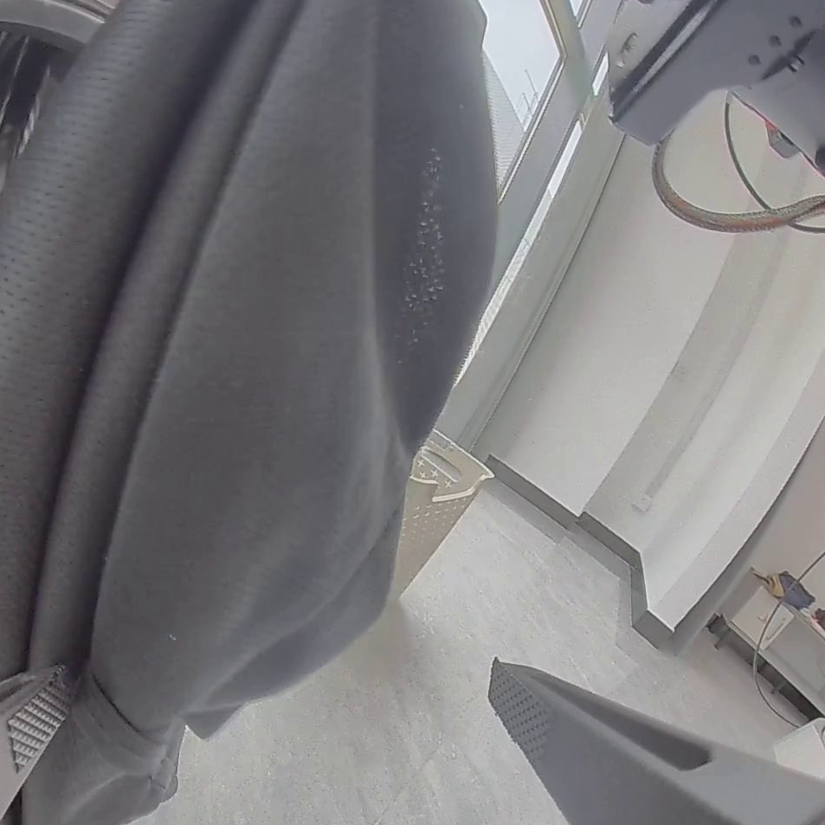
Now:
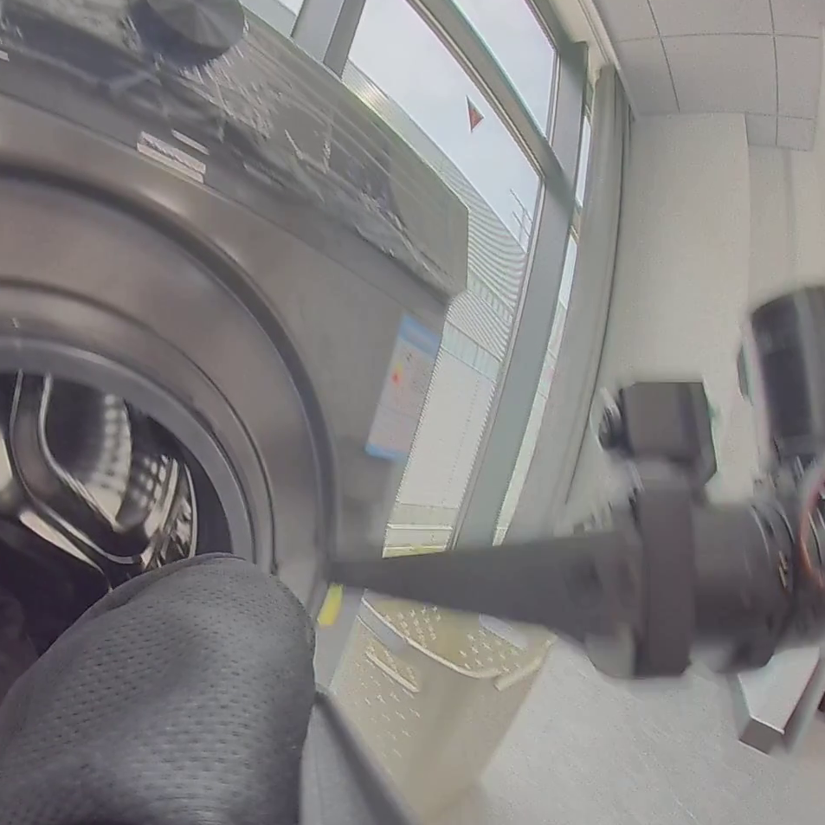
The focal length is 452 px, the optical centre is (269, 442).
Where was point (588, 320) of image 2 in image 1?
[575, 205]
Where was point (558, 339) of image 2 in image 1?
[542, 216]
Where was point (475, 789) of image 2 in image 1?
[394, 610]
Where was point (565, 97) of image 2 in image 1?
out of view
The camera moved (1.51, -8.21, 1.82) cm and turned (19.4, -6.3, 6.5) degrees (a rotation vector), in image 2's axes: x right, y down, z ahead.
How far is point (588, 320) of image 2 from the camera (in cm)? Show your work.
Same point in image 1: (575, 205)
Lens distortion: too large to triangulate
Estimated depth ≈ 170.0 cm
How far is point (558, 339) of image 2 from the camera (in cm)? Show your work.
Same point in image 1: (542, 216)
Lens distortion: too large to triangulate
Estimated depth ≈ 176.7 cm
